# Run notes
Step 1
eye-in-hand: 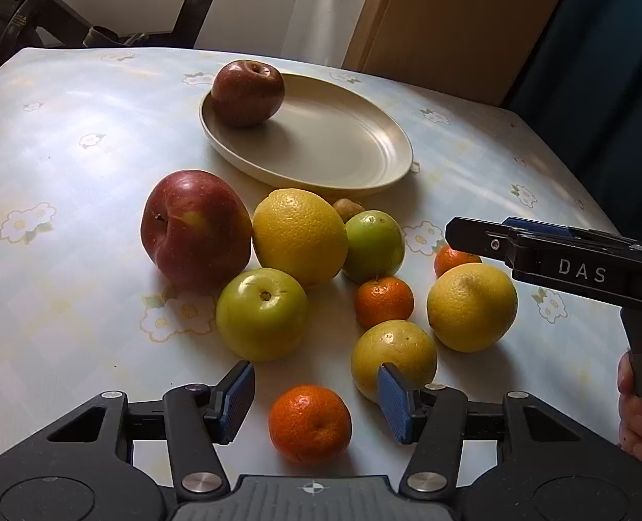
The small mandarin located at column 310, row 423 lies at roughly 6 inches from the camera.
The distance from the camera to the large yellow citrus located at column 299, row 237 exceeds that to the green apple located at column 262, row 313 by 1 inch.
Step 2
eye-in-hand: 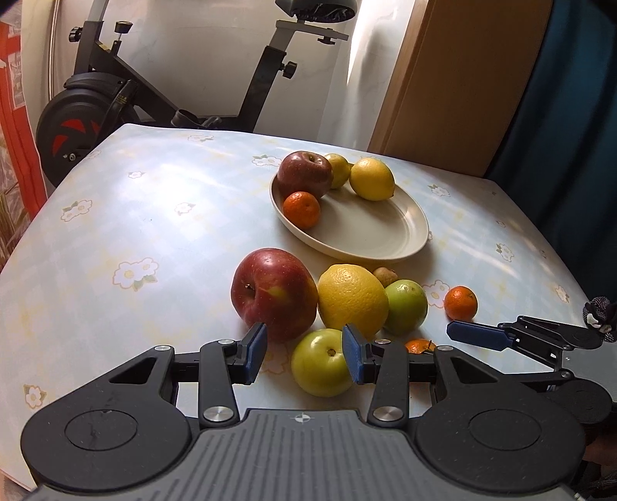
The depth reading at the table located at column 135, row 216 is 11 inches.
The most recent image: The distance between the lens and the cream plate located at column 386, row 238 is 13 inches.
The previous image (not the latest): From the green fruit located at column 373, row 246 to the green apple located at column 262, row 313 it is 3 inches.
